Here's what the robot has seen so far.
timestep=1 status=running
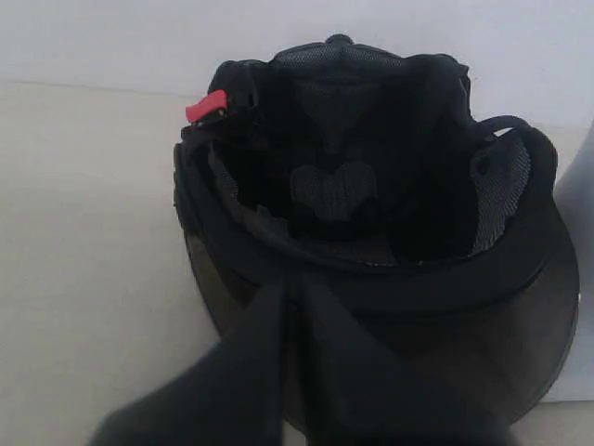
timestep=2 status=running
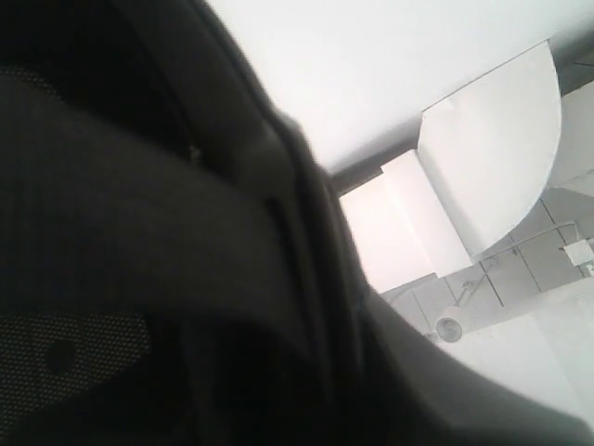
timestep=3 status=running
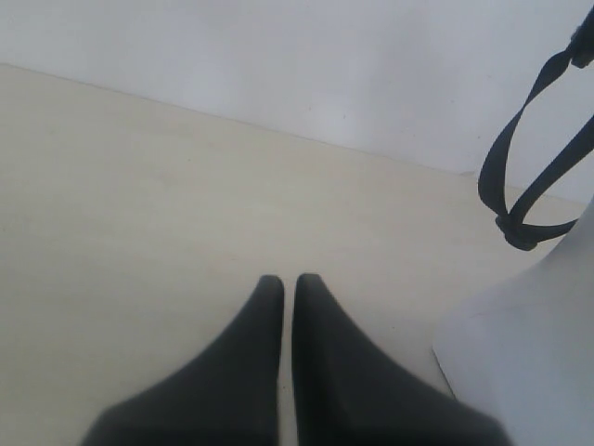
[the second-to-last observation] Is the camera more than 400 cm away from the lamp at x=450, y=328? No
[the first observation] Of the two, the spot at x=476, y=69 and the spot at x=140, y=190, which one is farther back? spot at x=476, y=69
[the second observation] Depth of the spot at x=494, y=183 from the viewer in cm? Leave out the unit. 165.7
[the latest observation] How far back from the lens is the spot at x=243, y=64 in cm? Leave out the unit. 61.4
